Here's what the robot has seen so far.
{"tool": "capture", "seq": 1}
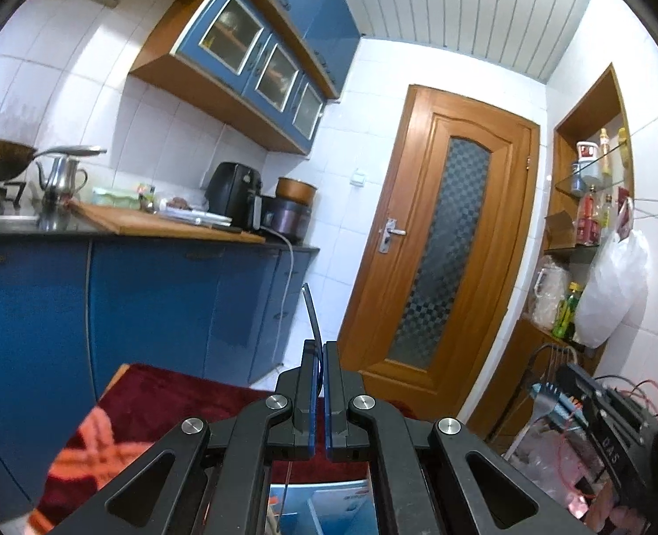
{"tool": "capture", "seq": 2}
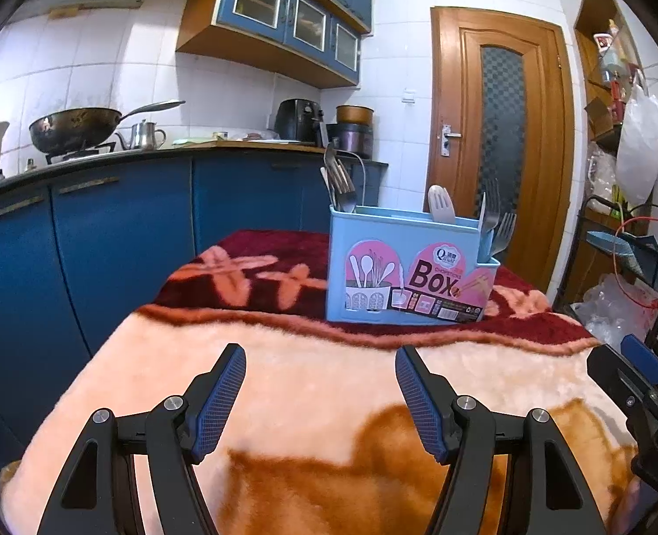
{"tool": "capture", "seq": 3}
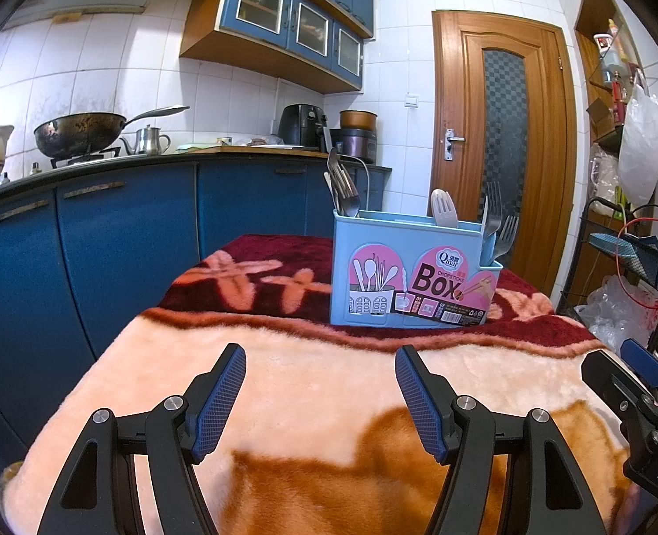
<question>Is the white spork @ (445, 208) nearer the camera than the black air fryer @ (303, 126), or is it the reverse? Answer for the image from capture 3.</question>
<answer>the white spork</answer>
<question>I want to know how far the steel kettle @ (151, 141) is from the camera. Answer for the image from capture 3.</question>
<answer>0.80 m</answer>
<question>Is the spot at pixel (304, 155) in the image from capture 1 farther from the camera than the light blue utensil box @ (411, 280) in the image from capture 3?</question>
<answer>yes</answer>
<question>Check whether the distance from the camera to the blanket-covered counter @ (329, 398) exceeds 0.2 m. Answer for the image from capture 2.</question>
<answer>no</answer>
